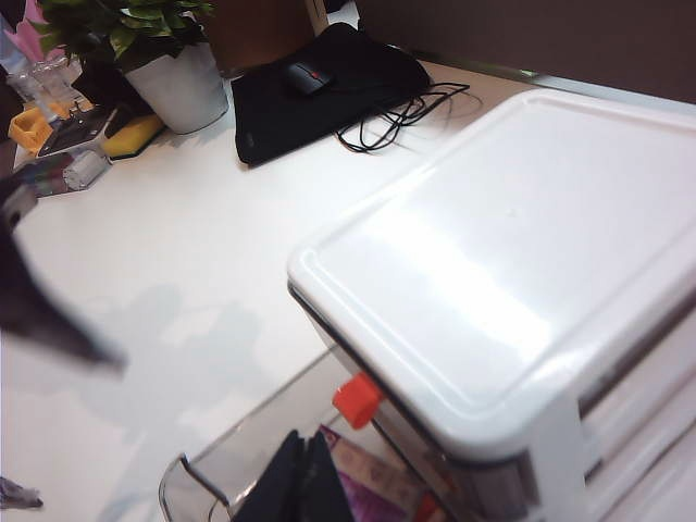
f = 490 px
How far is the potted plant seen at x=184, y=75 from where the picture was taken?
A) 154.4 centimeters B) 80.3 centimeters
B) 80.3 centimeters
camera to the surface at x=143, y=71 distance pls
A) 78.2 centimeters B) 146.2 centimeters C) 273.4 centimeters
A) 78.2 centimeters
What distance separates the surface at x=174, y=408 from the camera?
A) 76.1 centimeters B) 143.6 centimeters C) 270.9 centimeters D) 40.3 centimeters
D) 40.3 centimeters
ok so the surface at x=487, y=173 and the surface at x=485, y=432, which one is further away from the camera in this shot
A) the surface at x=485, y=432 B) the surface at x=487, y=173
B) the surface at x=487, y=173
